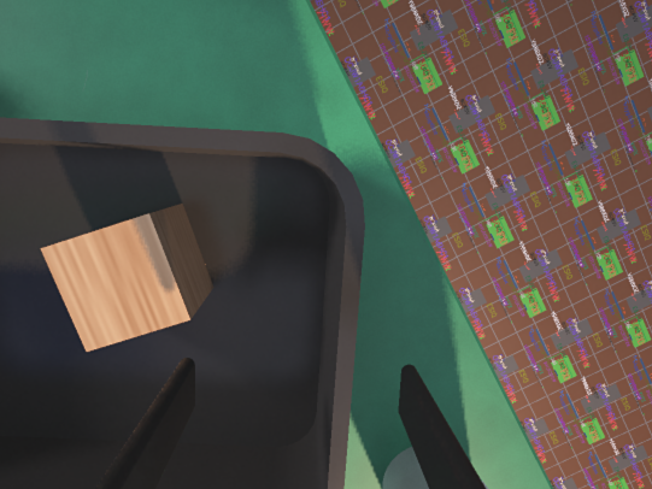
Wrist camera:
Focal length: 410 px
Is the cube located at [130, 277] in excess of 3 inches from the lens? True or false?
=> True.
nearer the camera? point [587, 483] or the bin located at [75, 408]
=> The bin located at [75, 408].
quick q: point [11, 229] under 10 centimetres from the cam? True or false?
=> False.
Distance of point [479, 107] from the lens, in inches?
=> 32.7 inches.
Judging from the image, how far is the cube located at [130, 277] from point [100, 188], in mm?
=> 64 millimetres.
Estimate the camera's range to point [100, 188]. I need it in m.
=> 0.194 metres.
